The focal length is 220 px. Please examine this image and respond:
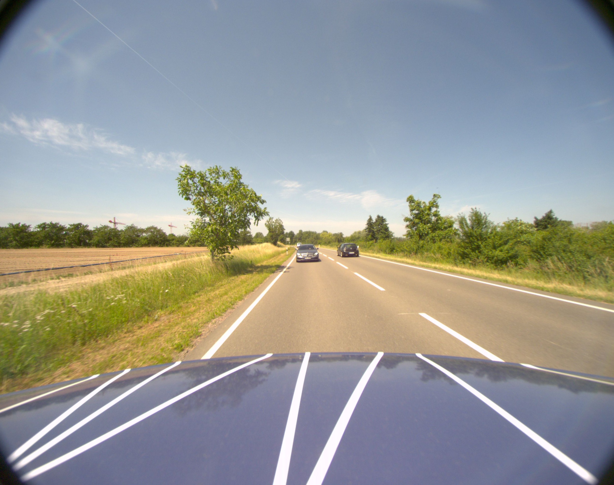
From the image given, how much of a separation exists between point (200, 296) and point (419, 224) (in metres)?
19.6

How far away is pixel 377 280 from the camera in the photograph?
29.2 ft

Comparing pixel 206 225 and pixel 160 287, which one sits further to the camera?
pixel 206 225

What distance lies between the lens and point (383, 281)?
8.89m

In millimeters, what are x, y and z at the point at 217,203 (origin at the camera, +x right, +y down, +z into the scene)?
(-4723, -2167, 11199)

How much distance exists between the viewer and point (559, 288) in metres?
7.21

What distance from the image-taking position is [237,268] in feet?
42.7

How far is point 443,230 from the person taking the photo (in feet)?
66.2

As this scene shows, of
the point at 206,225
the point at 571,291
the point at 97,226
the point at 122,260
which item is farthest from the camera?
the point at 97,226

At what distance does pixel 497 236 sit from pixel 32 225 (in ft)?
275

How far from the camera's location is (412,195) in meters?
20.8

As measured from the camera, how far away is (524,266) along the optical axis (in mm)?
10525

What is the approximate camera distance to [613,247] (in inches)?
308

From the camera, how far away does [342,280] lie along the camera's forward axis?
9.33 m

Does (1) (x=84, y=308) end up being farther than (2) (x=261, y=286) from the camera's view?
No

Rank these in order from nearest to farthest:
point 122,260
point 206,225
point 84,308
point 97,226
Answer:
point 84,308 < point 206,225 < point 122,260 < point 97,226

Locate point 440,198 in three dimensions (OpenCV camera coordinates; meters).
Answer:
(11.98, -4.17, 19.46)

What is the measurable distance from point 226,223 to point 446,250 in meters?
13.9

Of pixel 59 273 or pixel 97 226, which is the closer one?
pixel 59 273

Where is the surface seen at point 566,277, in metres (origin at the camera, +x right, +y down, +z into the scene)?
(9.10, 1.15, 7.61)

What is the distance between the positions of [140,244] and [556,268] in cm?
7390

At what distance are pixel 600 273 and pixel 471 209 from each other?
5.46 m

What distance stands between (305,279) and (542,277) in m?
10.3
